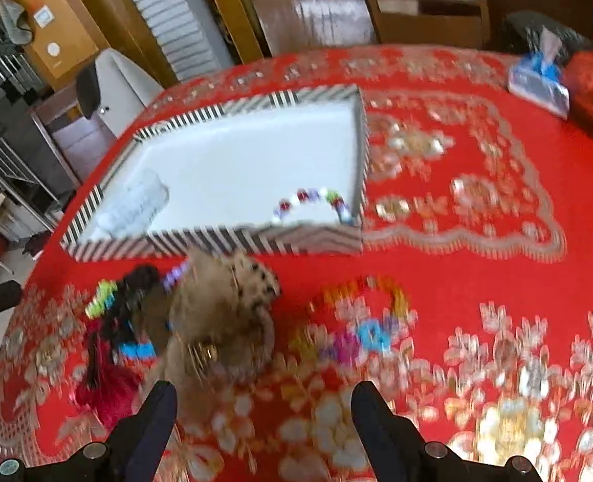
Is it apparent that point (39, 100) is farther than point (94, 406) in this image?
Yes

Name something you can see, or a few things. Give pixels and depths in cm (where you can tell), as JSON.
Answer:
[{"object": "tissue pack", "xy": [538, 84]}, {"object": "multicoloured bead bracelet", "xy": [361, 319]}, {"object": "brown fluffy hair accessory", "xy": [218, 324], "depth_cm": 18.6}]

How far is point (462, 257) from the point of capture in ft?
0.70

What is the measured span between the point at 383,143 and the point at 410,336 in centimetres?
21.0

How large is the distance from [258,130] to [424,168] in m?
0.20

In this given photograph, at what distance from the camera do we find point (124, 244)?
26.6 cm

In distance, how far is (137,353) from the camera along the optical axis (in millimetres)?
211

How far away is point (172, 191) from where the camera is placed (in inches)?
13.49

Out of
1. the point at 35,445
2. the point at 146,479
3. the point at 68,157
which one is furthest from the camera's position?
the point at 68,157

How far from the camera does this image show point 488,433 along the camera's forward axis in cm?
13.4

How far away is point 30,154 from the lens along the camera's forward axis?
1.72 metres

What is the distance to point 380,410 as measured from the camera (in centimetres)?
8.7

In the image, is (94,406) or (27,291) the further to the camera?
(27,291)

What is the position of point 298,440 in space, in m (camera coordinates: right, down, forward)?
(0.004, 0.114, 0.157)

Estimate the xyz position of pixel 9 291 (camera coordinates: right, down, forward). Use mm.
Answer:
(-188, 22, 143)

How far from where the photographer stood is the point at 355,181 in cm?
27.9

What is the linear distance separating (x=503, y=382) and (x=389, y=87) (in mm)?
396

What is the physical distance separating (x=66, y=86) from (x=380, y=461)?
1178 mm
